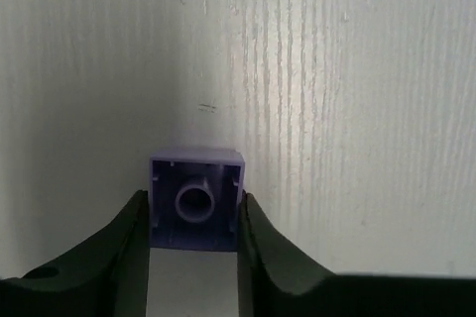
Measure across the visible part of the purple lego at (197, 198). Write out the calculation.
True span ≈ 3.1 cm
Opposite edges: (149, 196), (240, 200)
Apparent span = sqrt((240 - 149)^2 + (200 - 196)^2) = 91 px
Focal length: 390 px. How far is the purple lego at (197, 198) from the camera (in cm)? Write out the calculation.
Distance = focal length * true span / apparent span = 390 * 3.1 / 91 = 13.3 cm
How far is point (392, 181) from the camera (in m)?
0.154
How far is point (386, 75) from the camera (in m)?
0.146
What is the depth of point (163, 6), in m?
0.138
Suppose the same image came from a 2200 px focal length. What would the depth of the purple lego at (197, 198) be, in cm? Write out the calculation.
Distance = focal length * true span / apparent span = 2200 * 3.1 / 91 = 74.9 cm
